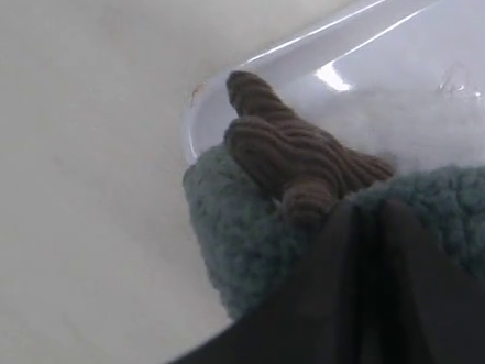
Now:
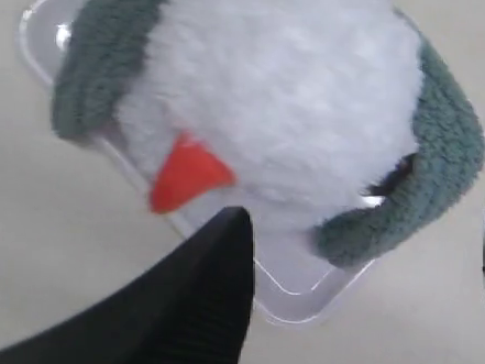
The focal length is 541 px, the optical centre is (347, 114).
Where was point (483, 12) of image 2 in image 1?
out of view
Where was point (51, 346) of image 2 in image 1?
on the gripper
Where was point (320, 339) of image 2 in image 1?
out of view
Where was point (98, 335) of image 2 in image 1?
on the gripper
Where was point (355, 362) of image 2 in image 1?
out of view
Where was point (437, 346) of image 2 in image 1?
out of view
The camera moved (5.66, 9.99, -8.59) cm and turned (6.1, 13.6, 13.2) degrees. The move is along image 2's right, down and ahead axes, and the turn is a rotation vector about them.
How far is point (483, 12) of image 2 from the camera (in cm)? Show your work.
In image 1: out of view, so can't triangulate
Estimated depth ≈ 40.8 cm
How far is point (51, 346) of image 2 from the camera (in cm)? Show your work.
In image 1: it moves with the camera, so can't triangulate
Estimated depth ≈ 6.5 cm
